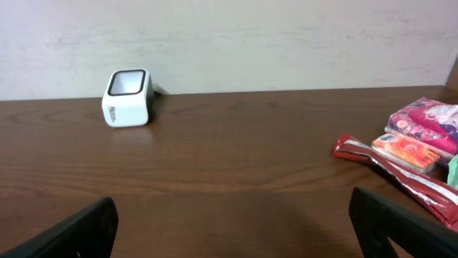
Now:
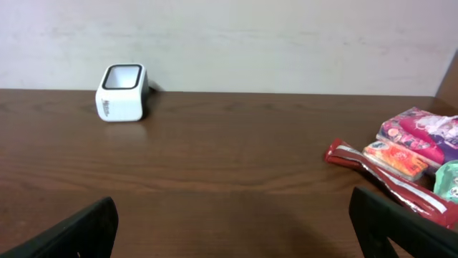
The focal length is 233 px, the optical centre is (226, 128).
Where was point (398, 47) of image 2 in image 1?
[404, 37]
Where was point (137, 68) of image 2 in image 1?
[140, 73]
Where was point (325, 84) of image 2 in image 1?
[330, 78]
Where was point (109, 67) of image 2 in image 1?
[114, 74]
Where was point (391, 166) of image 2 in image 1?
[402, 159]
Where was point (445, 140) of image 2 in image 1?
[456, 129]
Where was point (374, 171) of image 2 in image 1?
[384, 165]
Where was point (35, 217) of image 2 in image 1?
[48, 224]
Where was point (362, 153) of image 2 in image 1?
[371, 147]
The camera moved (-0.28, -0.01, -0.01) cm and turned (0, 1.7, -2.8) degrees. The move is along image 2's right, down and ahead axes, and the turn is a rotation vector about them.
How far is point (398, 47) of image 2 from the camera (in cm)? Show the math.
Match in image 1: (404, 37)
Lens distortion: small
Without the rotation = (404, 37) rotated by (0, -1.7, 2.8) degrees = (397, 47)
Shift in x = 397 - 398 = -1 px, too small to triangulate
Estimated depth ≈ 54.6 cm
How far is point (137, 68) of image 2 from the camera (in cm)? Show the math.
Match in image 1: (140, 73)
Lens distortion: small
Without the rotation = (140, 73) rotated by (0, -1.7, 2.8) degrees = (135, 68)
Shift in x = 135 - 137 = -2 px, too small to triangulate
Estimated depth ≈ 50.3 cm
